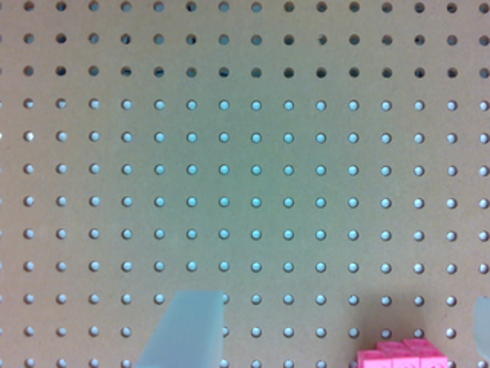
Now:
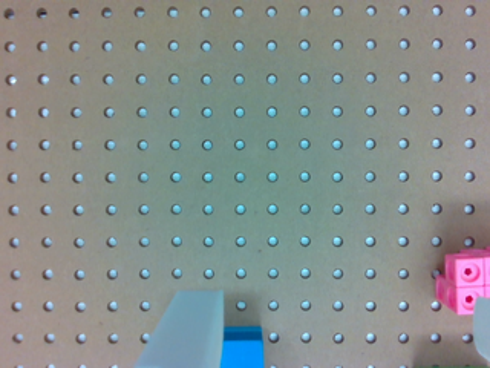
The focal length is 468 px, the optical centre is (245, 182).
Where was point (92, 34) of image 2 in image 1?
[14, 124]
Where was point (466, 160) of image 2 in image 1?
[382, 252]
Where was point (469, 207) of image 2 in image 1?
[386, 298]
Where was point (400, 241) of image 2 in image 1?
[318, 331]
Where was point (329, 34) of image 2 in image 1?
[248, 127]
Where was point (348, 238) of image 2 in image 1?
[266, 328]
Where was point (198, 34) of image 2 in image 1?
[119, 125]
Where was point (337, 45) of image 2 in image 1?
[257, 137]
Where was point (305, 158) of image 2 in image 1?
[224, 248]
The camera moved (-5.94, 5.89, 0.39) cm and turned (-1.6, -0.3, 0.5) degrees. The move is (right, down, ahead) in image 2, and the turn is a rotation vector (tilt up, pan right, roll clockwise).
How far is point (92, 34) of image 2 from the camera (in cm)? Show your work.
In image 1: (14, 124)
Lens distortion: small
Without the rotation = (14, 124) rotated by (1.6, 0.3, -0.5) degrees = (16, 113)
Shift in y = 113 − 34 = 79 px
Pixels from centre = 113 − 182 = -69 px
Depth = (focal length × move down − pixels from centre × move ahead) ÷ shift = (468 × 5.89 − (-69) × 0.39) ÷ 79 = (2756.52 − (-26.91)) ÷ 79 = 2783.43 ÷ 79 = 35.2 cm
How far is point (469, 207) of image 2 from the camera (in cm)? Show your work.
In image 1: (386, 298)
Lens distortion: small
Without the rotation = (386, 298) rotated by (1.6, 0.3, -0.5) degrees = (389, 283)
Shift in x = 389 − 469 = -80 px
Pixels from centre = 389 − 245 = 144 px
Depth = (focal length × move right − pixels from centre × move ahead) ÷ shift = (468 × (-5.94) − 144 × 0.39) ÷ (-80) = (-2779.92 − 56.16) ÷ (-80) = -2836.08 ÷ (-80) = 35.5 cm
